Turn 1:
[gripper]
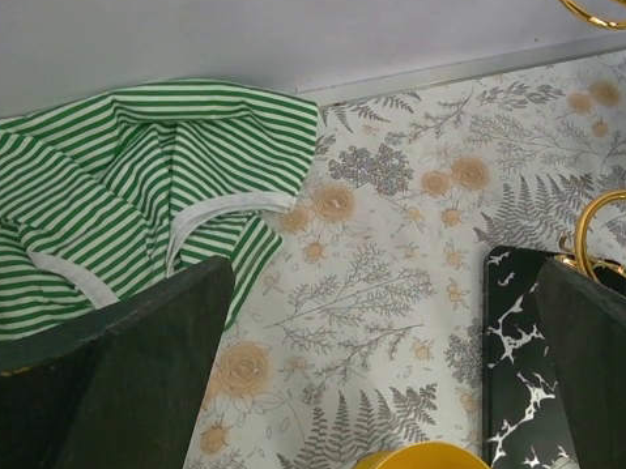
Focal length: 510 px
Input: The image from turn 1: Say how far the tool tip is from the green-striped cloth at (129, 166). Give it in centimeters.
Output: 38.7cm.
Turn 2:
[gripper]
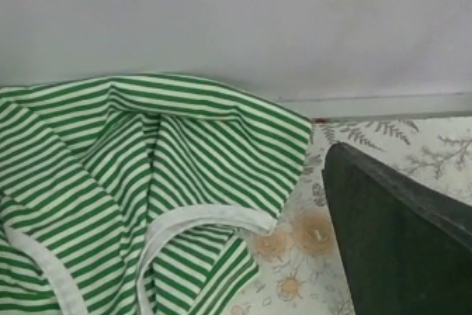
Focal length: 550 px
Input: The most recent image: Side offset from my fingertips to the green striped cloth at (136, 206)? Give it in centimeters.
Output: 2.0cm left.
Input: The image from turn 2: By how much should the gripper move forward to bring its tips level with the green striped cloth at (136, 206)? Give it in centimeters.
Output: 12.9cm.
